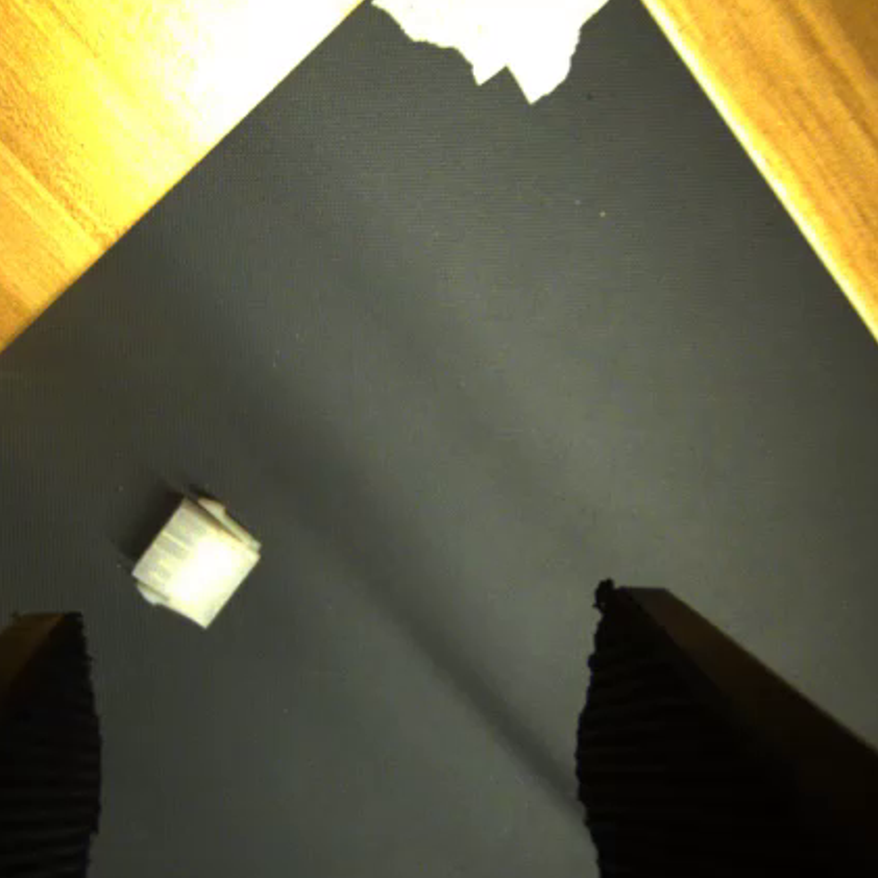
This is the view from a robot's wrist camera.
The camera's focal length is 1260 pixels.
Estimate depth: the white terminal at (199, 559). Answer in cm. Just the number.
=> 28.4
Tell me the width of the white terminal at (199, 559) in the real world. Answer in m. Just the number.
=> 0.021
